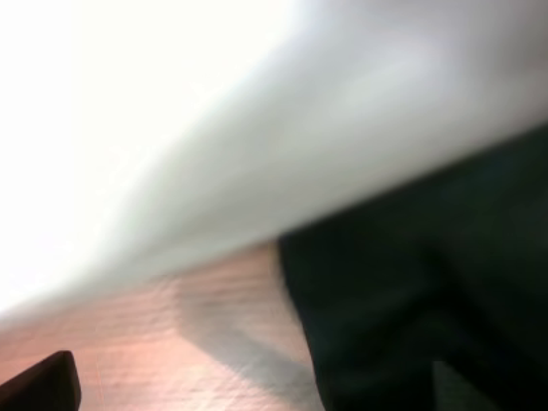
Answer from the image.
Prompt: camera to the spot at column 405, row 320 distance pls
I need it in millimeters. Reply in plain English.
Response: About 104 millimeters from the camera.

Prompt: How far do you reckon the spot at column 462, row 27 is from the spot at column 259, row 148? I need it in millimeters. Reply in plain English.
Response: About 50 millimeters, straight-line.

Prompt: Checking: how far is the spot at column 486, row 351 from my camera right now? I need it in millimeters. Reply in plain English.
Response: About 102 millimeters.

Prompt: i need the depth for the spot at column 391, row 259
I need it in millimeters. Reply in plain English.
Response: 103 millimeters or so.

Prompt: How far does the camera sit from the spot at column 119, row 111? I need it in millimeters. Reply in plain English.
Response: That's 105 millimeters.

